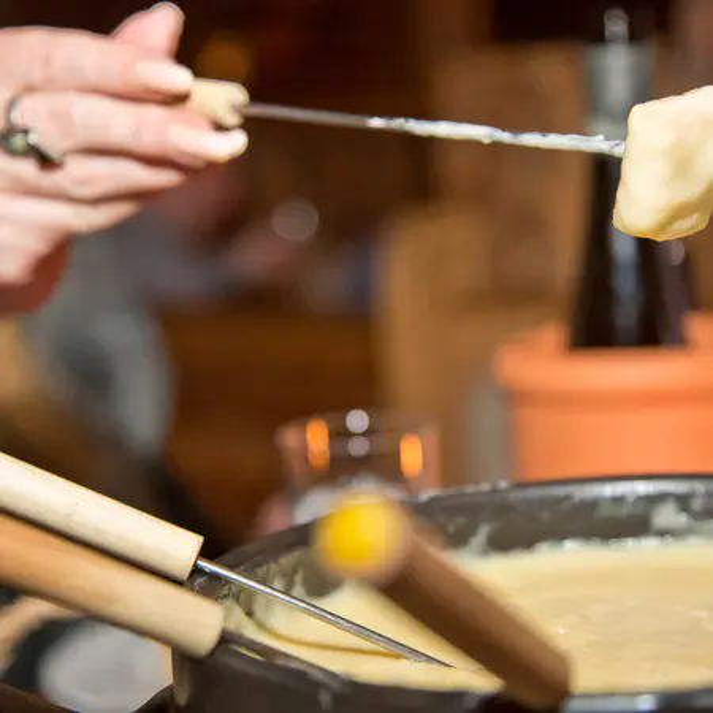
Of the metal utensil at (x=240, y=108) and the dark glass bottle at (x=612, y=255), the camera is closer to the metal utensil.
